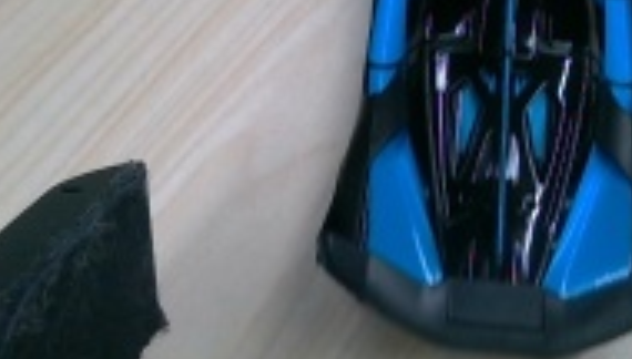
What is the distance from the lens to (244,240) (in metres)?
0.177

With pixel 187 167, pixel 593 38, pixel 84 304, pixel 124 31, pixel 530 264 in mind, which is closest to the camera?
pixel 84 304

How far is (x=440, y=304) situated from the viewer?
0.132m

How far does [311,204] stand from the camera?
17.9 centimetres

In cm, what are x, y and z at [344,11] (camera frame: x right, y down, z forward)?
(0.8, -4.7, 20.2)

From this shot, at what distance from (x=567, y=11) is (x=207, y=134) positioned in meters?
0.095

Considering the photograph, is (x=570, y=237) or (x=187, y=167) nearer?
(x=570, y=237)

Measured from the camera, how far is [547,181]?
5.57 inches

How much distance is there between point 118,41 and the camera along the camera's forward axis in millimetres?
209

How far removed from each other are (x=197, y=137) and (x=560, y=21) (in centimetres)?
9.5

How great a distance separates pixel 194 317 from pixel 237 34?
80 mm

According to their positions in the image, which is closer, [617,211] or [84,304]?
[84,304]

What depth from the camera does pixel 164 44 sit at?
0.206 m

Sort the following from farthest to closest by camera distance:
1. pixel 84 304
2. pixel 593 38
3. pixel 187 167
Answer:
pixel 187 167 > pixel 593 38 > pixel 84 304

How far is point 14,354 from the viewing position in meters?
0.069

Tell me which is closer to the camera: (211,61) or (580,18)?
(580,18)

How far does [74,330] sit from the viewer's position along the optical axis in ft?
0.260

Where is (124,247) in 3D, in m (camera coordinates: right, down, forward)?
(-0.023, 0.008, 0.091)

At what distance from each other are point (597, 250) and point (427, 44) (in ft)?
0.190

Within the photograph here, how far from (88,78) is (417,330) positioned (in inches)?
4.81

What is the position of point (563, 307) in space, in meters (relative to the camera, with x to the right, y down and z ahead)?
(0.045, 0.023, 0.129)

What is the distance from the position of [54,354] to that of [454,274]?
0.080m

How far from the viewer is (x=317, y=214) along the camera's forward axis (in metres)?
0.177
